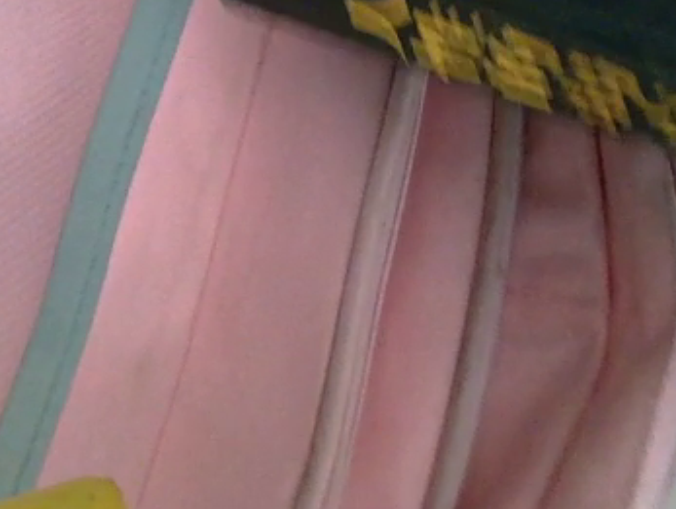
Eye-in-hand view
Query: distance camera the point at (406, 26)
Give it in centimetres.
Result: The depth is 10.9 cm.
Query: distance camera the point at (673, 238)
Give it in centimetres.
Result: The depth is 16.4 cm.
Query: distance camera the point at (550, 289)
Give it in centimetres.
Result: The depth is 17.6 cm.
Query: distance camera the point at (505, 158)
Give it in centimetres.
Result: The depth is 18.5 cm.
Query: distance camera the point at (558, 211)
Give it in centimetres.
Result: The depth is 18.0 cm.
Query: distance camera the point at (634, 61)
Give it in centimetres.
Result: The depth is 9.7 cm.
